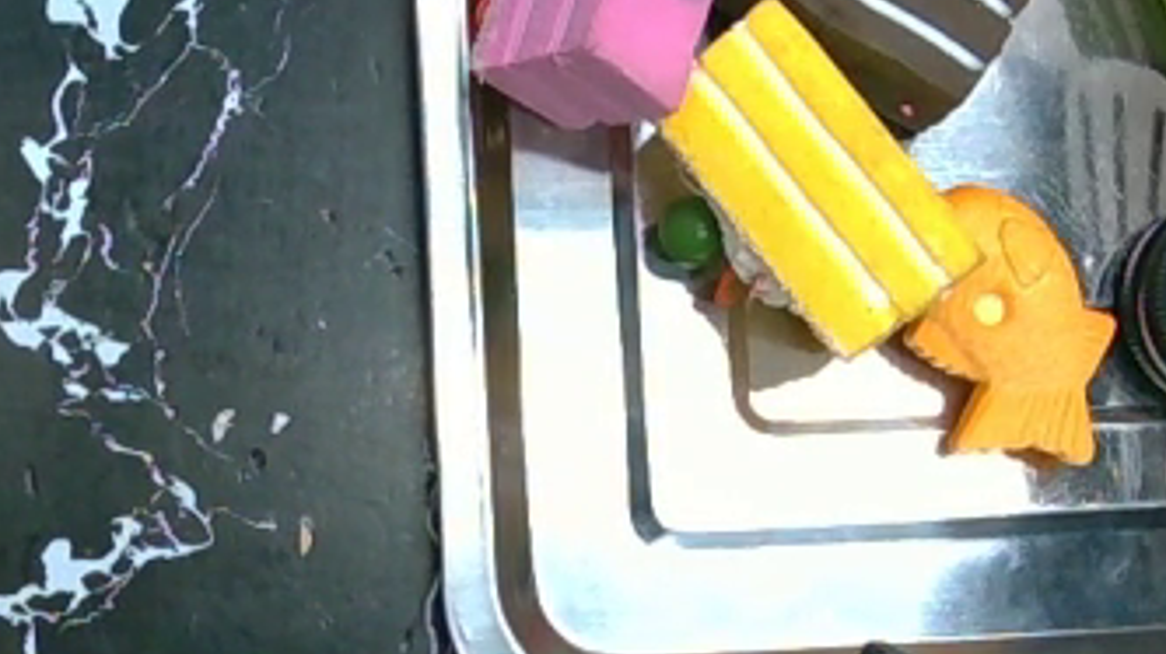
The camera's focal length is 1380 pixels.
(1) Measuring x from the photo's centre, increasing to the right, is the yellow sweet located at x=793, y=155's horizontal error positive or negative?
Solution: positive
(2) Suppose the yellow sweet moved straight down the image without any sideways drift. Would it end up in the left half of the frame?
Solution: no
